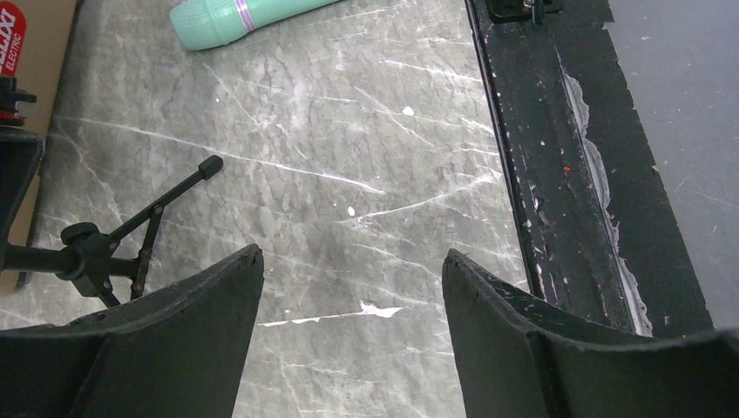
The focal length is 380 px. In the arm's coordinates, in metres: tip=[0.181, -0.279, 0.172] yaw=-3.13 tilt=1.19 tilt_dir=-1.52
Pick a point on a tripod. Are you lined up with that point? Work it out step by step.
Tripod: at (83, 265)
Spot straight below the gripper: (379, 292)
Offset right in the picture ≈ -0.191 m
Offset up in the picture ≈ 0.009 m
Picture right, in the arm's axes = (cos(yaw), sin(yaw)) = (cos(-3.13), sin(-3.13)) = (-1.000, -0.012)
Picture up, in the arm's axes = (-sin(yaw), cos(yaw)) = (0.012, -1.000)
Move = offset right * picture right + offset up * picture up = -0.191 * (-1.000, -0.012) + 0.009 * (0.012, -1.000) = (0.191, -0.007) m
New position = tip + move = (0.181, -0.279) + (0.191, -0.007) = (0.372, -0.286) m
Distance to move = sqrt(0.191^2 + (-0.007)^2) = 0.191 m
Lined up (within 0.02 m)? 0.191 >= 0.02, so no
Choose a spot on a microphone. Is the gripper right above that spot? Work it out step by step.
Microphone: at (211, 22)
Spot straight below the gripper: (379, 292)
Offset right in the picture ≈ -0.152 m
Offset up in the picture ≈ 0.239 m
Picture right, in the arm's axes = (cos(yaw), sin(yaw)) = (cos(-3.13), sin(-3.13)) = (-1.000, -0.012)
Picture up, in the arm's axes = (-sin(yaw), cos(yaw)) = (0.012, -1.000)
Move = offset right * picture right + offset up * picture up = -0.152 * (-1.000, -0.012) + 0.239 * (0.012, -1.000) = (0.155, -0.237) m
New position = tip + move = (0.181, -0.279) + (0.155, -0.237) = (0.336, -0.516) m
Distance to move = sqrt(0.155^2 + (-0.237)^2) = 0.283 m
Lined up (within 0.02 m)? 0.283 >= 0.02, so no
